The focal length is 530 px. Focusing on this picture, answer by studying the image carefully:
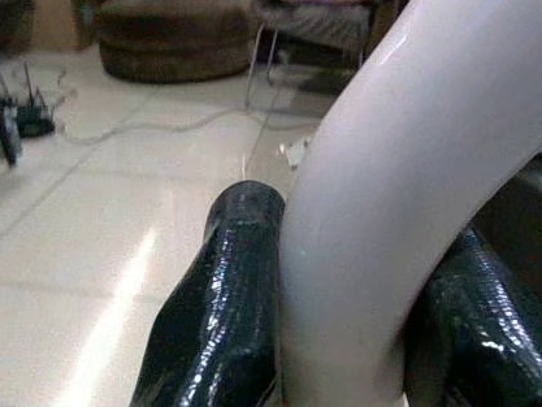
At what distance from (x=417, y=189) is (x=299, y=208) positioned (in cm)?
1.6

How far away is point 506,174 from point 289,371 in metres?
0.041

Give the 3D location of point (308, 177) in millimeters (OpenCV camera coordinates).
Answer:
(5, -3, 69)

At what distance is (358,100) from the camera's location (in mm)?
64

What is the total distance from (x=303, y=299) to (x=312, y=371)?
1.2cm

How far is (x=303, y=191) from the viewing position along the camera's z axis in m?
0.069

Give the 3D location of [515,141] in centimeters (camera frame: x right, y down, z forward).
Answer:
(2.8, -0.7, 5.9)

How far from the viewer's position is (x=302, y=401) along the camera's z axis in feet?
0.264

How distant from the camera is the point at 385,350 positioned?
7.3 centimetres

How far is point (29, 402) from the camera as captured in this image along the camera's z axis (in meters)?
0.871

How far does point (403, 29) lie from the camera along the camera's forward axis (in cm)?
6.2

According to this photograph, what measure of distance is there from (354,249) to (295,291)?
0.038 feet

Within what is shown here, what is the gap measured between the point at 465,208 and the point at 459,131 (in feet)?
0.033

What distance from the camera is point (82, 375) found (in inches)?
35.81

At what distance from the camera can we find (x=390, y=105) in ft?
0.198

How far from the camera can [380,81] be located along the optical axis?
0.062m

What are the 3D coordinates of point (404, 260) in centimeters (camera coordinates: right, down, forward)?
(1.6, 0.7, 6.4)
